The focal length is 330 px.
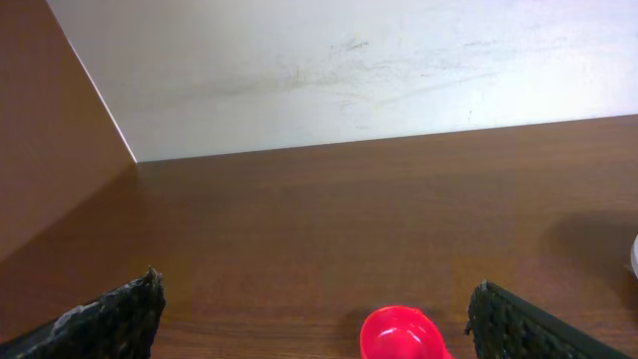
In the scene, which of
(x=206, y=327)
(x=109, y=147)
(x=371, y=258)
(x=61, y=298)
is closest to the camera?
(x=206, y=327)

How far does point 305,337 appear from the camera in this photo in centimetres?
28.1

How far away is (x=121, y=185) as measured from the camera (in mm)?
641

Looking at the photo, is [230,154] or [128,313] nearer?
[128,313]

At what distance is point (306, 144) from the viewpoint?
2.128 ft

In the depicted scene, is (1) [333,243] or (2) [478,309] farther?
(1) [333,243]

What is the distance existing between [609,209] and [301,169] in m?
0.405

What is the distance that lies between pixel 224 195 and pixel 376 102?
1.005 feet

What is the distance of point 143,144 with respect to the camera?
711mm

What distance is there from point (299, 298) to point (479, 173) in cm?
30.3

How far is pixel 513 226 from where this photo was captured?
353 millimetres

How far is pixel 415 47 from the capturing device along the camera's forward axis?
531 millimetres

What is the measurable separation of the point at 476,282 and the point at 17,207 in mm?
634

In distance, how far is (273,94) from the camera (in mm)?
609

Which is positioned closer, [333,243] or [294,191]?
[333,243]

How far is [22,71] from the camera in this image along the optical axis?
531mm

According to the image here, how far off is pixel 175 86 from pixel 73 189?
0.850 ft

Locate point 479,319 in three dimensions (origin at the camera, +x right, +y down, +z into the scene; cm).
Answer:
(4.6, 4.1, 9.4)

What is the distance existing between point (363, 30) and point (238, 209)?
0.345 meters

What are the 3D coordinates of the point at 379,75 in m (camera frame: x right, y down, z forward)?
(0.104, -0.178, 0.562)

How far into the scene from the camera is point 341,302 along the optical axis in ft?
1.002

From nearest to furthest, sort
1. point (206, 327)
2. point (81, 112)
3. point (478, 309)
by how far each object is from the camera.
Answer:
1. point (478, 309)
2. point (206, 327)
3. point (81, 112)

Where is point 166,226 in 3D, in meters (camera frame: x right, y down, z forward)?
(-0.220, 0.068, 0.476)
